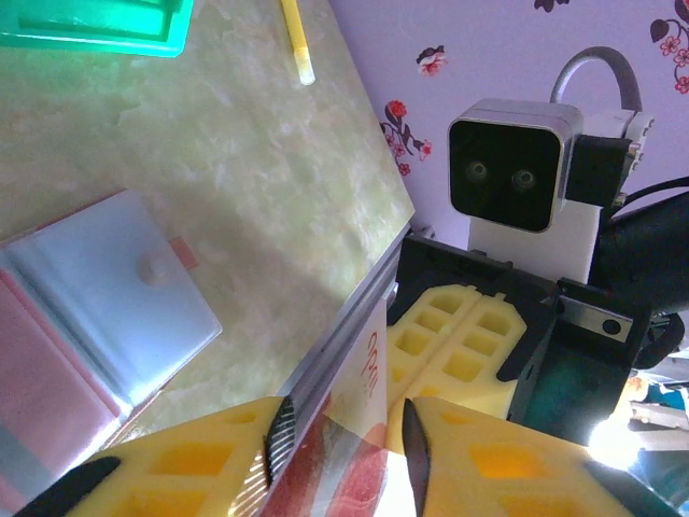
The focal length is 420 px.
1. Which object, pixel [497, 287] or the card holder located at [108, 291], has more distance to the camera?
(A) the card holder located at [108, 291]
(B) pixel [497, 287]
(A) the card holder located at [108, 291]
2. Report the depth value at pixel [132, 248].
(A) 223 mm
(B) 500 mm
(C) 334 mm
(A) 223 mm
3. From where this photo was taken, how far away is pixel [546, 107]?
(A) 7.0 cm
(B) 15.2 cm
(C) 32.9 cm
(B) 15.2 cm
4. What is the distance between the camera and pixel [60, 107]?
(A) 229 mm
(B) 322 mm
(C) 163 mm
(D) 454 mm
(A) 229 mm
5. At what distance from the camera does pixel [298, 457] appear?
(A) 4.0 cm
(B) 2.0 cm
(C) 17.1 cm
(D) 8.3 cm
(D) 8.3 cm
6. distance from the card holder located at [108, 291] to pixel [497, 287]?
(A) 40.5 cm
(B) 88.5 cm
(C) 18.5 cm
(C) 18.5 cm
